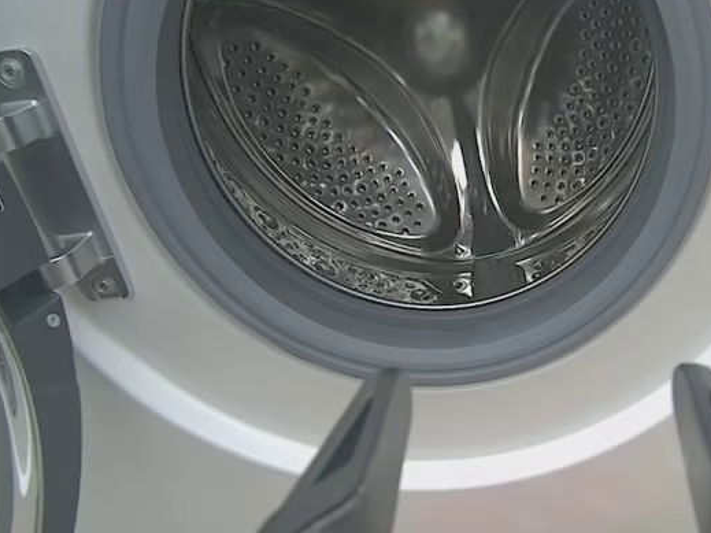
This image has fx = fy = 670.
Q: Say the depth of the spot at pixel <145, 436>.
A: The spot at pixel <145, 436> sits about 17.3 in away.
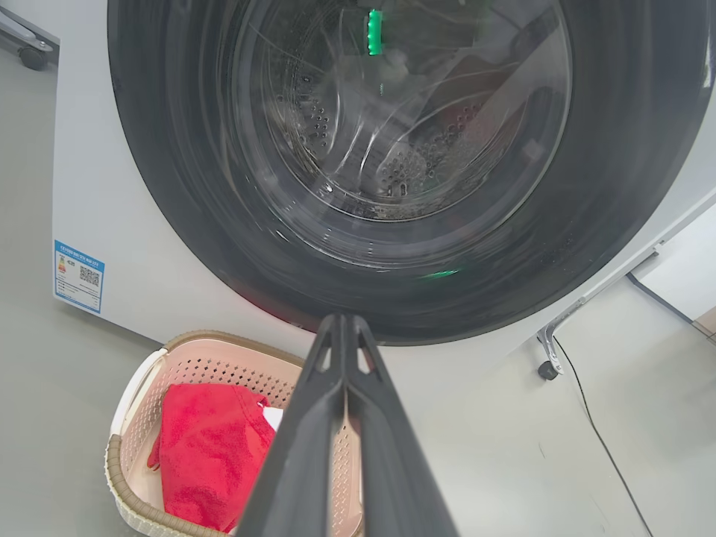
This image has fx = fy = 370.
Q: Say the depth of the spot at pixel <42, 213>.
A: The spot at pixel <42, 213> sits about 22.6 in away.
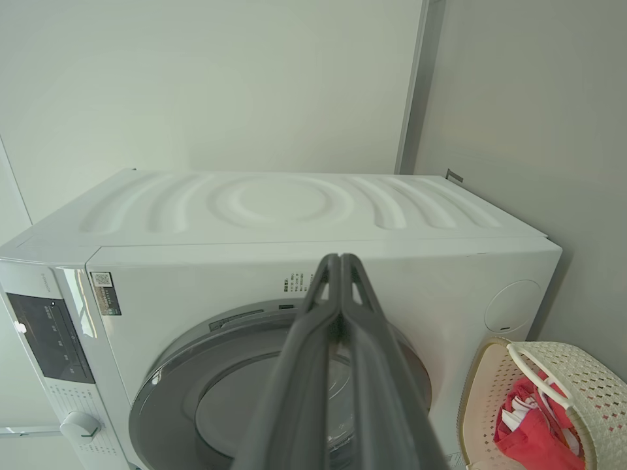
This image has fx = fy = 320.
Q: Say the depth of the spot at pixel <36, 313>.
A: The spot at pixel <36, 313> sits about 15.3 in away.
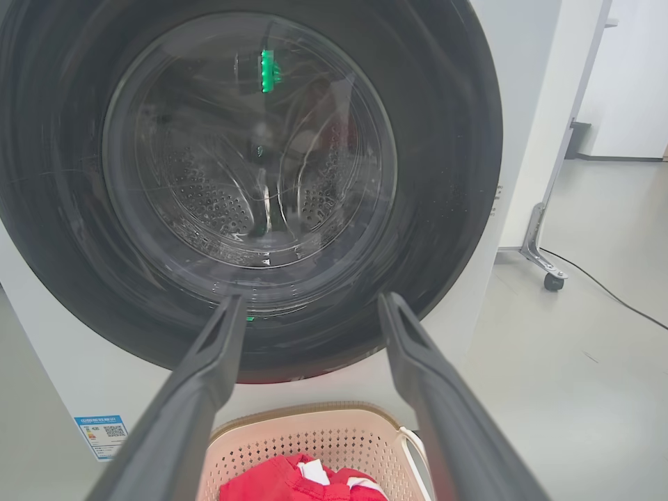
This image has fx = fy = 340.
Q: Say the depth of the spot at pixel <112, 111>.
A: The spot at pixel <112, 111> sits about 11.5 in away.
